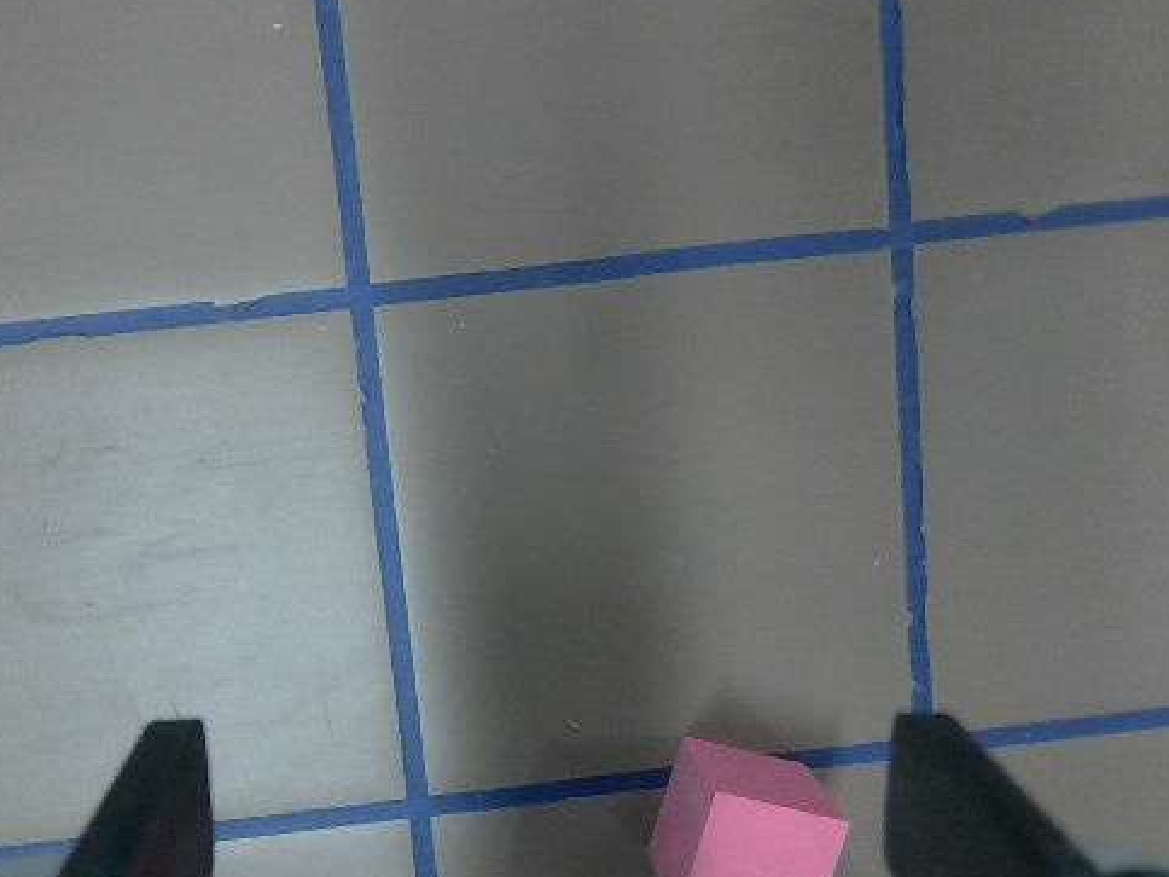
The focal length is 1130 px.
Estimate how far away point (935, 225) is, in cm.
49.8
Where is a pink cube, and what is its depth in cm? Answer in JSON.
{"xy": [749, 832], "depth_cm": 47.3}
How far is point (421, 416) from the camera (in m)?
0.502
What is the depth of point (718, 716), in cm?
52.6
